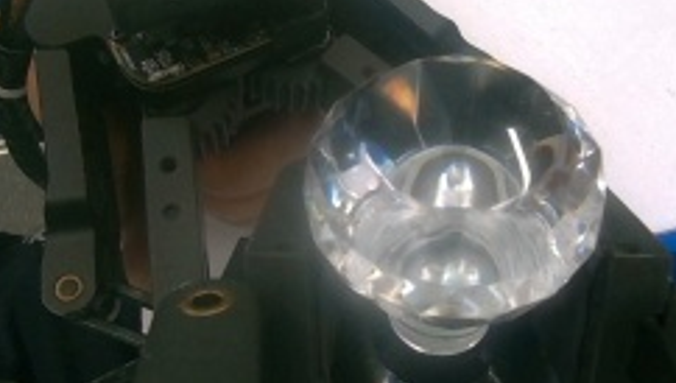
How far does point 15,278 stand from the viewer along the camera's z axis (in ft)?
0.97

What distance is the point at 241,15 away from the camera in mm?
129

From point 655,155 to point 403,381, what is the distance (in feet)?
0.77

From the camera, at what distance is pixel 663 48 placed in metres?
0.32

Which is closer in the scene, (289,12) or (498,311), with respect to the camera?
(498,311)

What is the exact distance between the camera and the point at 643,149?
27.2 cm

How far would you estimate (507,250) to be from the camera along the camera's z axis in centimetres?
7.0

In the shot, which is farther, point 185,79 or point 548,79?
point 548,79

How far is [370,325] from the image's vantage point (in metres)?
0.08

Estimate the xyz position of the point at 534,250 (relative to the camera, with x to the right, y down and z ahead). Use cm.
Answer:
(2.3, 0.7, 7.0)

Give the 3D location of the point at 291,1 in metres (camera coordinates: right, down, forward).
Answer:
(-0.010, -0.041, 0.131)

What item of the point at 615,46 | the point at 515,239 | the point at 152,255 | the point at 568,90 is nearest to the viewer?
the point at 515,239

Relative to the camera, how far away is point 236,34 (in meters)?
0.13

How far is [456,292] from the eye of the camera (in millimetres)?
70

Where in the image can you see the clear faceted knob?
(456,194)

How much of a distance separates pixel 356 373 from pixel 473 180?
33 millimetres

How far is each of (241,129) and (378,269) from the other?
0.10 meters
